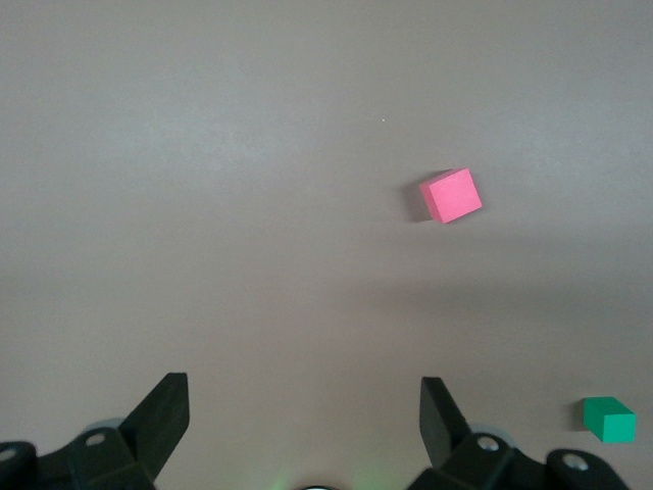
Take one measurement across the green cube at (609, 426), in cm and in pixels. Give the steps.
Real size ~ 7.2 cm
Endpoints: (609, 397), (609, 443)
Apparent size = 443 - 397 = 46 px
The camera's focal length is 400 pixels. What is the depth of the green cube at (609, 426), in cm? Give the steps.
Depth = focal length * real size / apparent size = 400 * 7.2 / 46 = 62.6 cm
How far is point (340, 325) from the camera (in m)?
0.647
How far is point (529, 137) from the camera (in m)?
0.594
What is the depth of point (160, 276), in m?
0.634
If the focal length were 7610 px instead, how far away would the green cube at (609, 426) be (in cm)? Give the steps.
Depth = focal length * real size / apparent size = 7610 * 7.2 / 46 = 1191.1 cm
